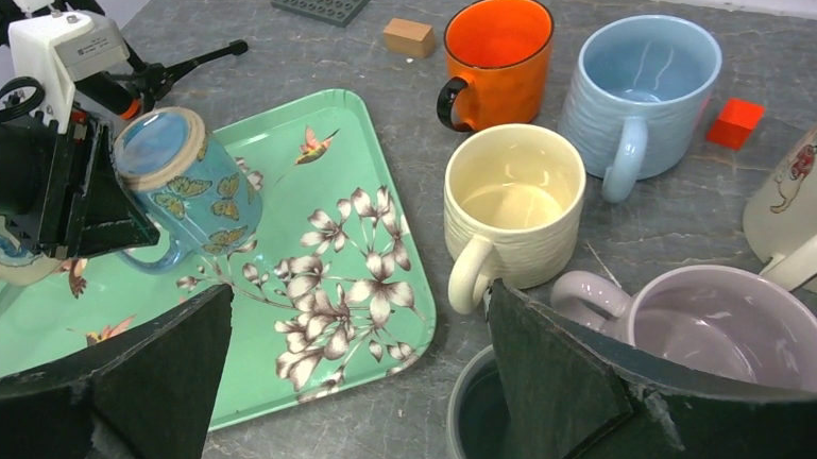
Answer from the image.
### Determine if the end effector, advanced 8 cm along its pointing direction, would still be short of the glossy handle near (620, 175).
yes

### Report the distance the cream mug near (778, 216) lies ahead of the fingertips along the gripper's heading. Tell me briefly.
Something like 11.9 cm.

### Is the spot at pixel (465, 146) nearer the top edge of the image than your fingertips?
Yes.

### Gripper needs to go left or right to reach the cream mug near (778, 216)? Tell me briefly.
The cream mug near (778, 216)? right.

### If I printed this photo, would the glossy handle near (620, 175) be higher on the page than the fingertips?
Yes.

